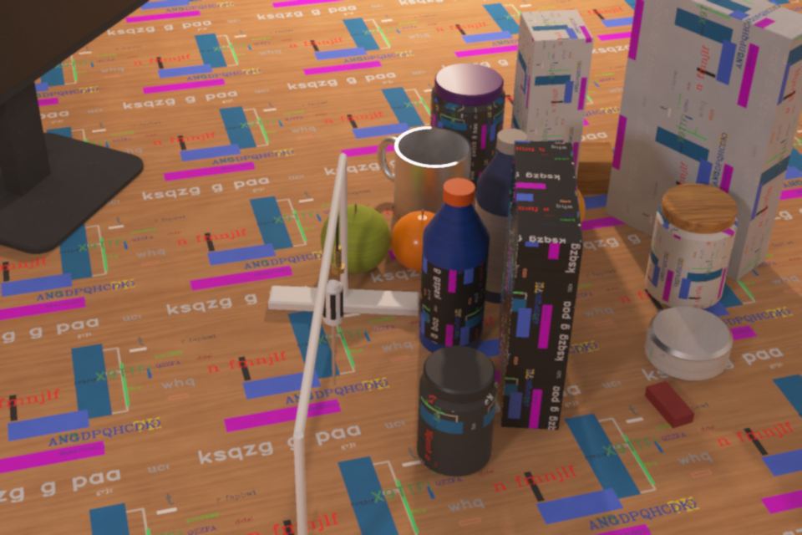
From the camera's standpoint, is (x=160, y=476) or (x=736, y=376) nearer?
(x=160, y=476)

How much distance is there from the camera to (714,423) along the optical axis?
1.201m

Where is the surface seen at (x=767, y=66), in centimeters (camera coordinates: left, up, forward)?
(-36.6, 20.0, 123.8)

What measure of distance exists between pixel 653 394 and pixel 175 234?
576 mm

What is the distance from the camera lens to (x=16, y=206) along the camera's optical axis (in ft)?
4.773

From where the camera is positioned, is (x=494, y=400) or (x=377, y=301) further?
(x=377, y=301)

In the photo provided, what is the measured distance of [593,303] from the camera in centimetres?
134.6

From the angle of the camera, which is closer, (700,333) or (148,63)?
(700,333)

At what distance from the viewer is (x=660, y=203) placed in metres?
1.417

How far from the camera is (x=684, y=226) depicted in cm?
127.8

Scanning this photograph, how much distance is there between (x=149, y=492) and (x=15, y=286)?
35.5 cm

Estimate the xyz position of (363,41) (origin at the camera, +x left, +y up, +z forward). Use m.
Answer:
(0.055, 0.335, 1.836)

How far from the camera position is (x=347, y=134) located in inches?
63.86

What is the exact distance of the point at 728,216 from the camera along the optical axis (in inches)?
50.37

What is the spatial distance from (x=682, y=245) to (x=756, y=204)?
0.344 ft

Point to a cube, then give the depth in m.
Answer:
(594,168), 1.495 m

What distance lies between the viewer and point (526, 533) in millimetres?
1085

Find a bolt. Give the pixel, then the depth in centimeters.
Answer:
[337, 264], 121.6 centimeters

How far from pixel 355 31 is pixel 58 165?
0.538 meters
